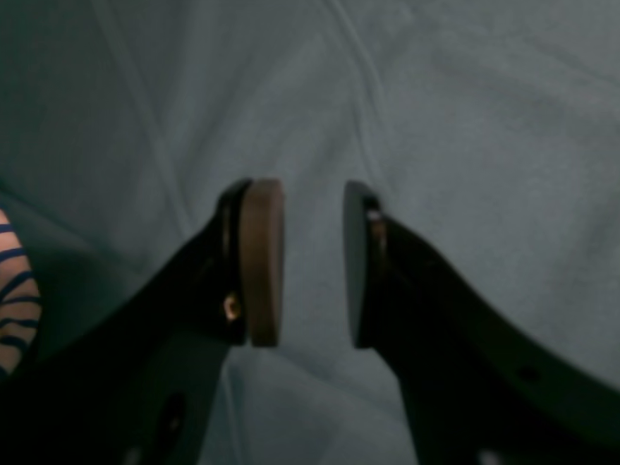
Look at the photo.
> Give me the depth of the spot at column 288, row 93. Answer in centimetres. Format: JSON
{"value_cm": 25.8}
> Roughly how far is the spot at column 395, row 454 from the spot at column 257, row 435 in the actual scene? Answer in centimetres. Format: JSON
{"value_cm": 8.2}
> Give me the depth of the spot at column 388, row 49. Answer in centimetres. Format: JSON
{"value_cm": 25.6}
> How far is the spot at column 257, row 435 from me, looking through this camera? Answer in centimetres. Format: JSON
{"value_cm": 23.0}
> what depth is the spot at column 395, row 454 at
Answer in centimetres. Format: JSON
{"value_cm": 22.6}
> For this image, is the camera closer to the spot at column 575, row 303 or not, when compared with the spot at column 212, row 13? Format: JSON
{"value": true}
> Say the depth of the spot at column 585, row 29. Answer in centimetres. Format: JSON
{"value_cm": 24.8}
